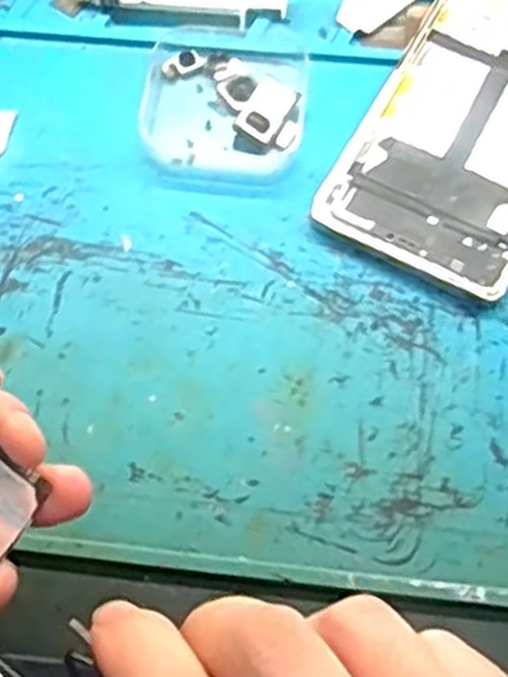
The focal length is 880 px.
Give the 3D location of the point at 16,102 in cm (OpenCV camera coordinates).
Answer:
(-9.8, -9.8, 35.3)

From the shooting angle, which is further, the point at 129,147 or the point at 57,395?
the point at 129,147

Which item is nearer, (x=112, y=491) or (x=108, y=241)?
(x=112, y=491)

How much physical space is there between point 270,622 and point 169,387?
0.132 metres

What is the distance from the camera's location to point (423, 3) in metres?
0.368

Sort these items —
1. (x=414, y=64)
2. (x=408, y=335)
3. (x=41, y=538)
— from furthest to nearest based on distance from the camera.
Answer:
(x=414, y=64) → (x=408, y=335) → (x=41, y=538)

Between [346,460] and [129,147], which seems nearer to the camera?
[346,460]

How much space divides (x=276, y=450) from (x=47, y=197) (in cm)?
13.2

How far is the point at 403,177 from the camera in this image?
12.91 inches

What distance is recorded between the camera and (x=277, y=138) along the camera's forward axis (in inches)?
13.34

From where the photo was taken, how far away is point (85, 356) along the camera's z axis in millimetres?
309

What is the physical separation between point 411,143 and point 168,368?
0.126m

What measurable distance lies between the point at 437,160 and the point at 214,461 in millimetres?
140

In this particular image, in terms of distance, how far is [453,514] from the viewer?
28.8 cm

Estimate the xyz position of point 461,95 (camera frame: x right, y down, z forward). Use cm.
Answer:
(8.1, -9.5, 34.0)

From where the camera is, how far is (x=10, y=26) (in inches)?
14.43

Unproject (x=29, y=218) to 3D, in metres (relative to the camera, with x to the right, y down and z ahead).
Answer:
(-0.086, -0.046, 0.331)

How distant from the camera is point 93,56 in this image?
1.187 ft

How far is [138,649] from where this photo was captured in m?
0.192

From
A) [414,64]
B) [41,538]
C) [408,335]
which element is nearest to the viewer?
[41,538]

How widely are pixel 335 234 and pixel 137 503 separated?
122mm

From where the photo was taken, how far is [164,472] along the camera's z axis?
29.3 cm

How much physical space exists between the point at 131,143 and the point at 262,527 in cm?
15.7
